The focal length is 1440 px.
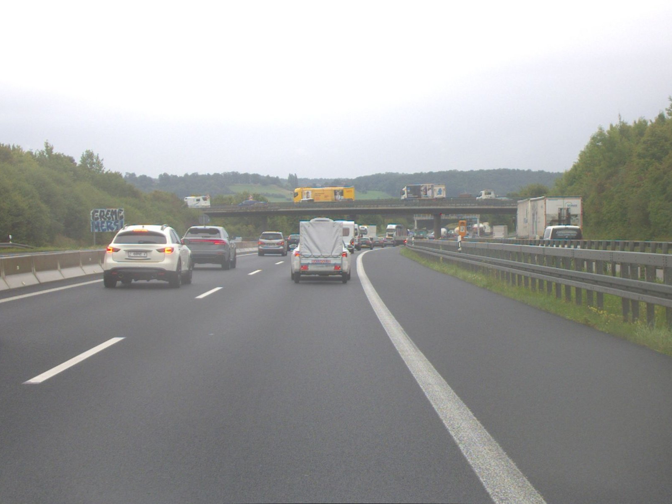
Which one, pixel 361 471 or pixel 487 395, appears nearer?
pixel 361 471

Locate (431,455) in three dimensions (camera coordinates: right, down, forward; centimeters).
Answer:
(64, 137, 977)

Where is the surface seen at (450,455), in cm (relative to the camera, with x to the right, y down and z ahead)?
(78, 138, 983)

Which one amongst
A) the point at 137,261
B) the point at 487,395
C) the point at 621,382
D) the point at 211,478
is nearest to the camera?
the point at 211,478

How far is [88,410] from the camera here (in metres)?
12.1

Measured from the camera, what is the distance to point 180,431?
35.9 ft

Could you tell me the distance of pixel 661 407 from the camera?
1246 centimetres

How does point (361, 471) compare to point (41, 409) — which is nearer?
point (361, 471)

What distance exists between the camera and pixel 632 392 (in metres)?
13.8

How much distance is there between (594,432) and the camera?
10.9m

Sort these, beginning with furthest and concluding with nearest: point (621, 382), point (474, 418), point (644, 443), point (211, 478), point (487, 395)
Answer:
point (621, 382)
point (487, 395)
point (474, 418)
point (644, 443)
point (211, 478)

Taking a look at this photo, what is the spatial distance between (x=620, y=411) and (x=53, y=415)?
188 inches

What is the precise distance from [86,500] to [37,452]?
174 cm

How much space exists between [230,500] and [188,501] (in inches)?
9.3

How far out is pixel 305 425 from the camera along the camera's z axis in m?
11.4

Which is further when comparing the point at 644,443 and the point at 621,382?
the point at 621,382

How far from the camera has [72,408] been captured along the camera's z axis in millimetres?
12267

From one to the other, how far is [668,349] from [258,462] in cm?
1036

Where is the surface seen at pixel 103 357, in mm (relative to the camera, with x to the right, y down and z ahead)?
(-2806, 1260, 17358)

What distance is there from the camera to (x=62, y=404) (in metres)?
12.6

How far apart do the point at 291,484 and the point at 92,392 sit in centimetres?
519

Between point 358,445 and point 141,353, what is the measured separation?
807cm

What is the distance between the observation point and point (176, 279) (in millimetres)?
37415
